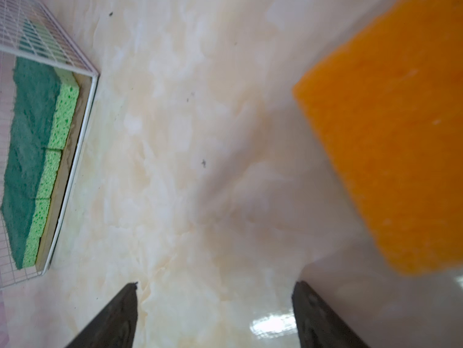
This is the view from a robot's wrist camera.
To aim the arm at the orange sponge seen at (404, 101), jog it 60 millimetres to the right and 78 millimetres up.
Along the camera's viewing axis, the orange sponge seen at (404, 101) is 64 millimetres out.
